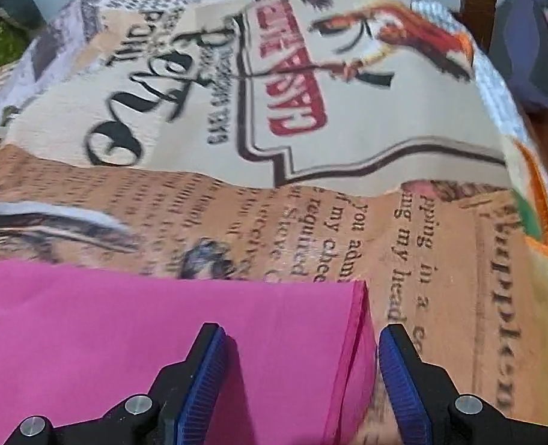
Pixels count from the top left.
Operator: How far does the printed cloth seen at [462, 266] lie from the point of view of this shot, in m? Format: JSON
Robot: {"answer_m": 0.146}
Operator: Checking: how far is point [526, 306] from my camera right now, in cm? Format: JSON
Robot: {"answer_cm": 13.4}
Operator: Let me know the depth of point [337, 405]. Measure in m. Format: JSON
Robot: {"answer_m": 0.113}
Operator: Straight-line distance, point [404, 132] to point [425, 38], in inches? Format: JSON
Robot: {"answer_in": 6.0}
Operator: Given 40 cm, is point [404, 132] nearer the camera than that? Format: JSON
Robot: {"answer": true}
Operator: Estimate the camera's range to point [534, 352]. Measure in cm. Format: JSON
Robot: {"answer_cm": 12.1}
